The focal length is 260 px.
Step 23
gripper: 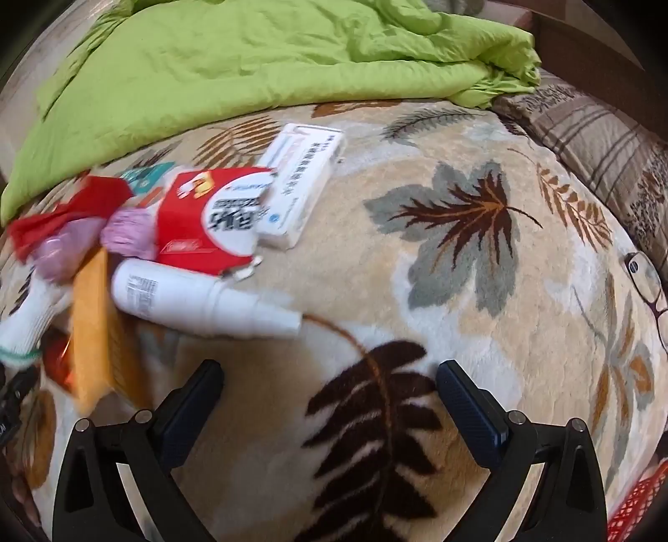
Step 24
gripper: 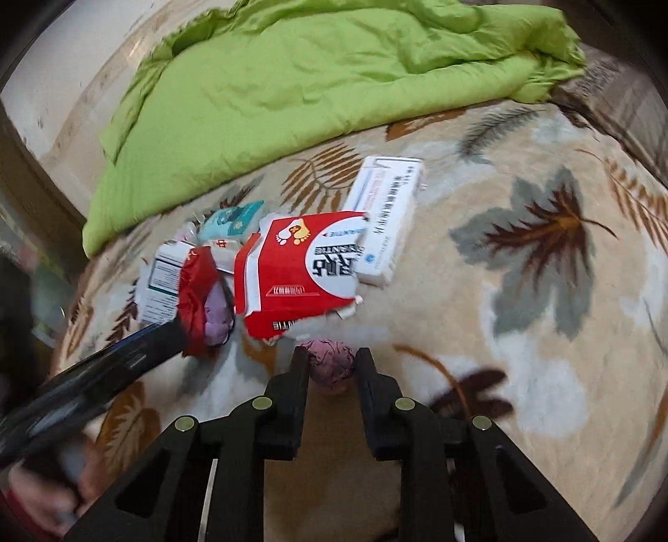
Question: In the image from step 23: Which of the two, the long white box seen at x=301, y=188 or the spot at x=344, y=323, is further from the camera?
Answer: the long white box seen at x=301, y=188

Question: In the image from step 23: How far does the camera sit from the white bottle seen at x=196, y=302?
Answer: 4.2in

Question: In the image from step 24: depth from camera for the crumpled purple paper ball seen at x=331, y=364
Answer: 4.8in

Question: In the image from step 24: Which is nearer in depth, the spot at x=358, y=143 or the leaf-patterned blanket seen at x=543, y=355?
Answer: the leaf-patterned blanket seen at x=543, y=355

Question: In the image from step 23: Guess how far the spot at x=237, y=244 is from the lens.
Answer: 4.8in

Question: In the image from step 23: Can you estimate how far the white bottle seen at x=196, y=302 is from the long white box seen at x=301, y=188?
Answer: 3.7in

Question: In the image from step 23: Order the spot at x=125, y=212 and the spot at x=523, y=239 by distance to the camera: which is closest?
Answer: the spot at x=125, y=212

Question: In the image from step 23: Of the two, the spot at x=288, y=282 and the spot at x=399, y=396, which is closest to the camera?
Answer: the spot at x=399, y=396

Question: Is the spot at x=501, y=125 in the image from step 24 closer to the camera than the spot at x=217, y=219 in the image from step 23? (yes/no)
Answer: no

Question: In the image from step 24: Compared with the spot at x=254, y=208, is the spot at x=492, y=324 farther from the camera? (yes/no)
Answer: no

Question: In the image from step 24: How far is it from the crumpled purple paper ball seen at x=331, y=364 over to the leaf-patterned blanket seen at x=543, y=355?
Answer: 4.5in

